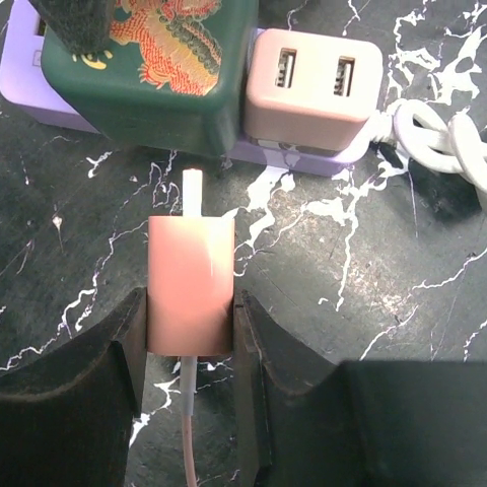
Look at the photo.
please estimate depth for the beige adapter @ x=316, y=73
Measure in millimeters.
I'd say 133 mm.
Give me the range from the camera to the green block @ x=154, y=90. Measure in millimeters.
Maybe 120 mm.
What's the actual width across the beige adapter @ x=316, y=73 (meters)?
0.040 m or so.
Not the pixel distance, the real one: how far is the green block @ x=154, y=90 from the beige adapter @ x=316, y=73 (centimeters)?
That's roughly 5.0 cm.
